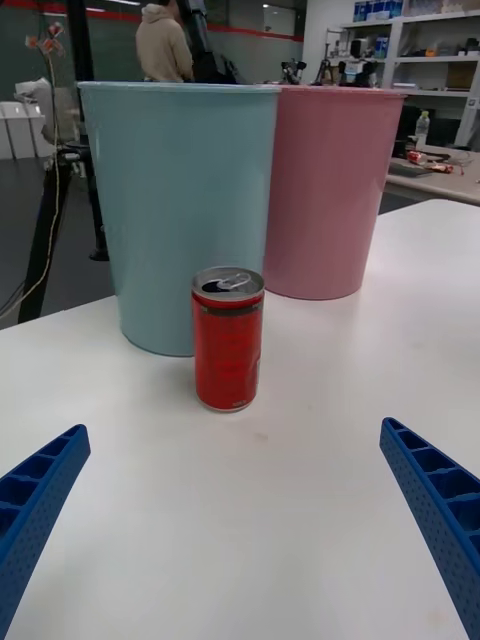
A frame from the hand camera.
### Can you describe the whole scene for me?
An opened red drink can stands on a white table in front of a light blue-green bin and a pink bin. Two blue gripper fingers reach in from the left and right edges. Behind the table is a room with a person in a beige hoodie, shelves and a cluttered desk.

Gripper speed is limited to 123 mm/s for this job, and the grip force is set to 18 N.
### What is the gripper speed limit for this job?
The gripper speed limit is 123 mm/s.

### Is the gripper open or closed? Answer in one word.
Open

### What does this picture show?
It shows a red can on a white table in front of two bins, seen from between the blue fingers of a gripper.

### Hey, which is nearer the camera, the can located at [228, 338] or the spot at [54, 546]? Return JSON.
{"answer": "spot at [54, 546]"}

